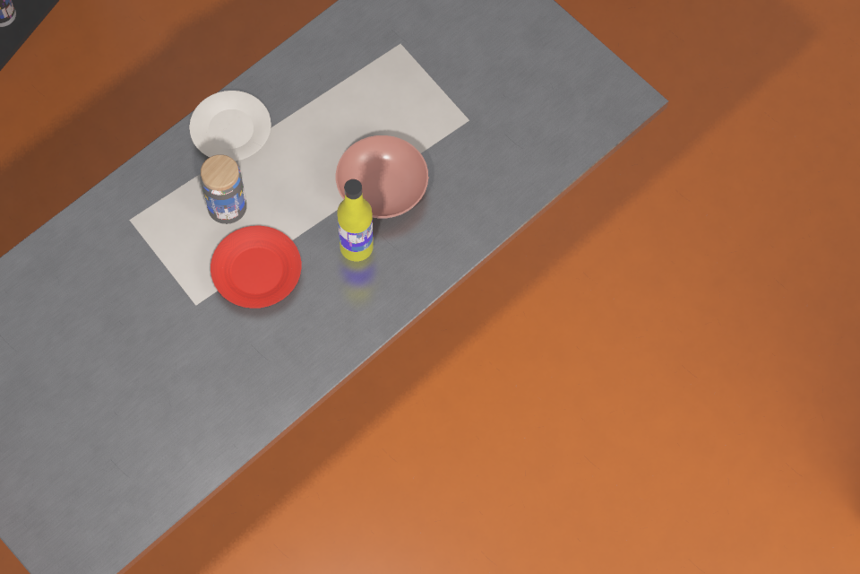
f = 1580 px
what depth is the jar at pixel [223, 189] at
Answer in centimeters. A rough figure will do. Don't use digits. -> two hundred seventy-five centimetres
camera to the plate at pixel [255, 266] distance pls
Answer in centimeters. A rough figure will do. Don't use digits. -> two hundred eighty-four centimetres
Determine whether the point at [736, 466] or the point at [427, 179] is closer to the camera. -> the point at [427, 179]
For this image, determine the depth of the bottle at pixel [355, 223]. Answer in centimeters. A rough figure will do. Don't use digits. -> two hundred seventy-two centimetres
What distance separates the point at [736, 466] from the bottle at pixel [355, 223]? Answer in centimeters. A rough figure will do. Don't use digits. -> one hundred fourteen centimetres
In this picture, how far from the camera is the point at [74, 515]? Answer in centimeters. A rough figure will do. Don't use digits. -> two hundred sixty-five centimetres
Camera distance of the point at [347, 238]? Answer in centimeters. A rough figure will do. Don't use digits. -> two hundred seventy-seven centimetres
